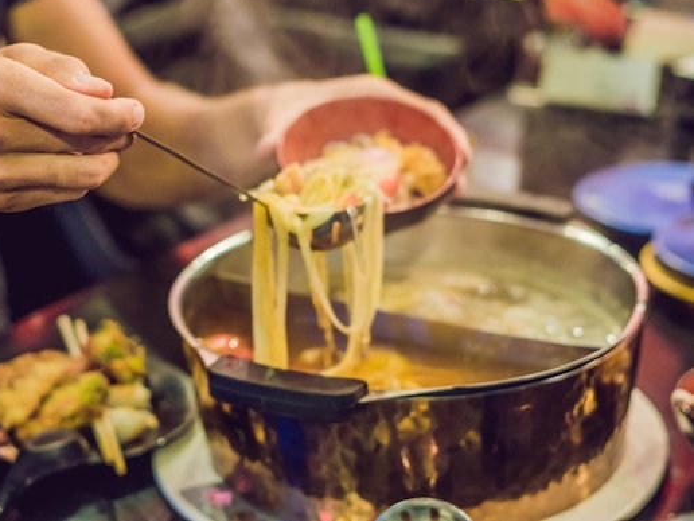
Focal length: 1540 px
How wide must the gripper open to fit around the bowl of noodles at (x=381, y=151)?
Options: 4.0cm | 5.7cm | 11.3cm | 8.0cm
=> 11.3cm
What is the depth value of the small dish at (x=163, y=408)?
Options: 93.4cm | 50.0cm
=> 93.4cm
dist the small dish at (x=163, y=408) to the bowl of noodles at (x=381, y=151)?
Options: 45.1cm | 96.6cm | 21.1cm
=> 21.1cm
